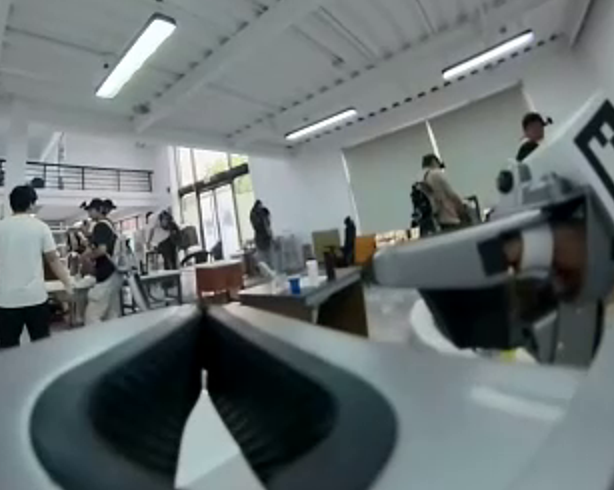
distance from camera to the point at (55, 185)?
I'd say 3.74 metres.

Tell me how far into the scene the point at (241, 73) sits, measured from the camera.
Depth: 2.80 metres.

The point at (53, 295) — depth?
The camera is 2.31 metres from the point at (53, 295).

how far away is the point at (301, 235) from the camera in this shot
Approximately 5.62 metres.

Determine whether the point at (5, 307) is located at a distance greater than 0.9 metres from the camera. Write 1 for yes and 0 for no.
1

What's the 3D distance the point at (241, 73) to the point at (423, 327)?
That's roughly 2.78 metres.

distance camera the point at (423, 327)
About 1.87 metres from the camera.

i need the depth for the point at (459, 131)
4.73 metres from the camera.

